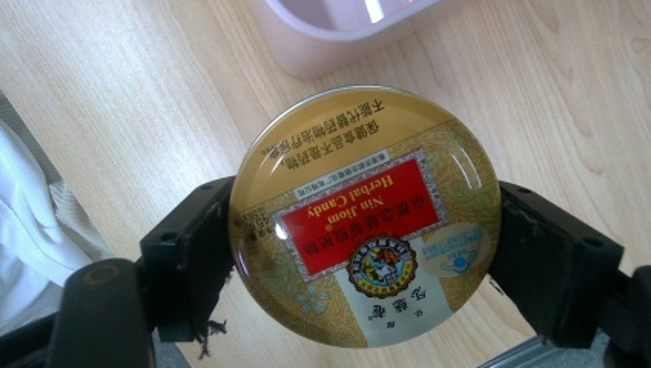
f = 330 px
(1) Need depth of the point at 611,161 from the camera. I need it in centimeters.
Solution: 26.3 cm
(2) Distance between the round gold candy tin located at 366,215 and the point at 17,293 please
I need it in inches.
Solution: 13.4 in
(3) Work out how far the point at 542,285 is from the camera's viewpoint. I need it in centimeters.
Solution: 7.3 cm
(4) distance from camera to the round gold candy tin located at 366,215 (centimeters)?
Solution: 8.1 cm
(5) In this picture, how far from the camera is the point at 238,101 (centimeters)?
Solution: 22.0 cm
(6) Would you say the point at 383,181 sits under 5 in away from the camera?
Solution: Yes
